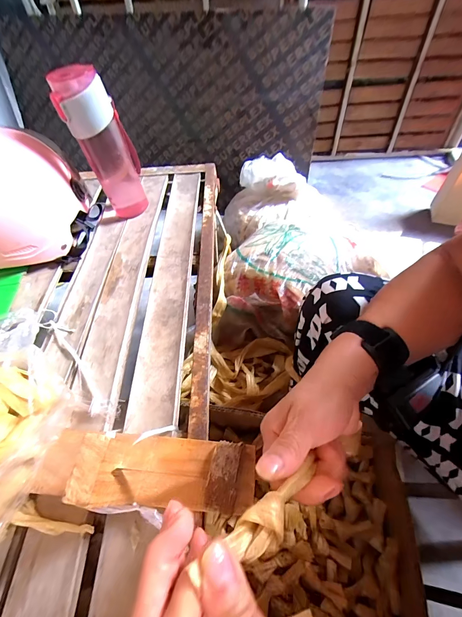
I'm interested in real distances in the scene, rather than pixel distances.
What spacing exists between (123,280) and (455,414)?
0.47m

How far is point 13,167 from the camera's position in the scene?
0.41m

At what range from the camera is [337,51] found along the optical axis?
4.394ft

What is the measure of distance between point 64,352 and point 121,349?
7.9 cm

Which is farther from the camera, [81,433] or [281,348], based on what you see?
[281,348]

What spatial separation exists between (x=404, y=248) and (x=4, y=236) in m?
1.26

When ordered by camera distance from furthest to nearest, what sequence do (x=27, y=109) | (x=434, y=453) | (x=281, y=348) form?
(x=27, y=109) → (x=281, y=348) → (x=434, y=453)

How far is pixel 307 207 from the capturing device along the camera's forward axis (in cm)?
104.4

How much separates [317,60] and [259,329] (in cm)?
101.6

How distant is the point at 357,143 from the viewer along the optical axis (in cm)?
164.7

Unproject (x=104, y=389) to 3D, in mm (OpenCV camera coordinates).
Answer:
(-151, 97, 344)

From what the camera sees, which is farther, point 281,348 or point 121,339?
point 281,348

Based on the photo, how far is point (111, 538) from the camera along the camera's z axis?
0.877 feet

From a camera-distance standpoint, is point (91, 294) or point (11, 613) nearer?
point (11, 613)

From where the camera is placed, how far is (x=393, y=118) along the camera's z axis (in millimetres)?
1607

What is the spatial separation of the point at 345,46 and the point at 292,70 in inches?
25.89

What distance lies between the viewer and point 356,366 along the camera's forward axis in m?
0.26

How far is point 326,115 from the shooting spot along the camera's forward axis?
1.51 metres

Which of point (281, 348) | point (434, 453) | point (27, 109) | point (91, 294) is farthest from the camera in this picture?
point (27, 109)

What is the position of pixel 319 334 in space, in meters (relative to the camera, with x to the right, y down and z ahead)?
(0.115, 0.034, 0.376)

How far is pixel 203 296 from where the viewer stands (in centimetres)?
43.4

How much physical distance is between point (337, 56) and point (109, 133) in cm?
146.1

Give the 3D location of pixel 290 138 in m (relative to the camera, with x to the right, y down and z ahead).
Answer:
(0.232, -0.664, 1.125)
